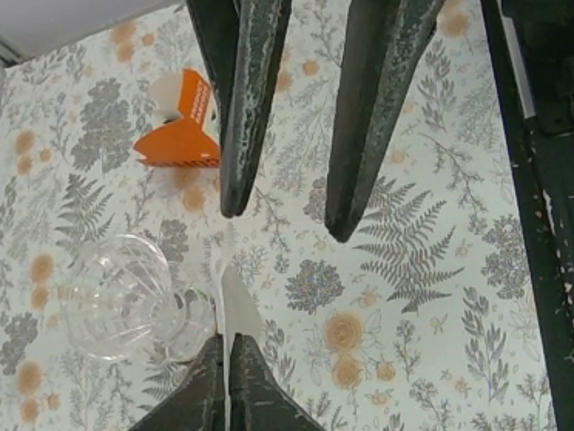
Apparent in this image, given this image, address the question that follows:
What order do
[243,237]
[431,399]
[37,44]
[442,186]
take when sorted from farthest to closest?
[37,44], [243,237], [442,186], [431,399]

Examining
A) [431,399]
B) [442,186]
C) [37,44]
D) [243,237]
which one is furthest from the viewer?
[37,44]

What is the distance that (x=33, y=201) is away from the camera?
83.7 cm

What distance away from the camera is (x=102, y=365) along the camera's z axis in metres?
0.696

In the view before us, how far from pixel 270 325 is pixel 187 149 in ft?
0.716

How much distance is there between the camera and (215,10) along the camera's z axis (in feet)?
0.516

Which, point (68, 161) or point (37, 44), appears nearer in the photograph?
point (68, 161)

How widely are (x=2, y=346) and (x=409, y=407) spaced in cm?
53.5

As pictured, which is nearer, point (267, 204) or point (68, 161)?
point (267, 204)

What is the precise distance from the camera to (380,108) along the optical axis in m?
0.119

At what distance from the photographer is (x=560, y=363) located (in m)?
0.539

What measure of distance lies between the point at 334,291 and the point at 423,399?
139 millimetres

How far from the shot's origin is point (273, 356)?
2.047ft

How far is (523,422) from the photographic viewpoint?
520mm

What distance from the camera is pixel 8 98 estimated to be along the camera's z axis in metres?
0.940

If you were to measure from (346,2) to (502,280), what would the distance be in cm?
38.5

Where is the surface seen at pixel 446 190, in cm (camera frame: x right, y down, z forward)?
(15.8, -2.3, 62.3)

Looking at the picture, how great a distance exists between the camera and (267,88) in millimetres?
120

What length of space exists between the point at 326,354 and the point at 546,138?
0.972 ft

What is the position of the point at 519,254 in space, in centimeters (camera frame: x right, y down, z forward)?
(21.3, 3.7, 57.5)

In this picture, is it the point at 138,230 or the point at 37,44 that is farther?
the point at 37,44

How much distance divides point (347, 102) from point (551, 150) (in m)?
0.522

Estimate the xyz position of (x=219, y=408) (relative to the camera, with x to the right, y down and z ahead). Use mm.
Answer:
(-11, 32, 97)
